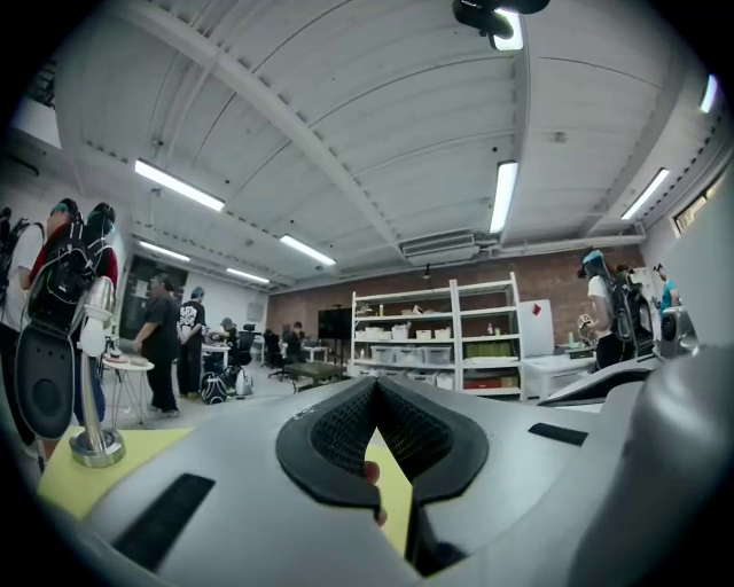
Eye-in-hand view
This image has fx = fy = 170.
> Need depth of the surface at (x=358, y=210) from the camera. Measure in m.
2.50
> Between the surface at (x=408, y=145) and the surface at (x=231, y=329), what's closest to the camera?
surface at (x=408, y=145)
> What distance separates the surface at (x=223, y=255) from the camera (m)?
3.67
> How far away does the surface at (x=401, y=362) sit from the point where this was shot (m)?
2.84
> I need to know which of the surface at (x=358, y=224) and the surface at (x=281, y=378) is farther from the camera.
surface at (x=281, y=378)
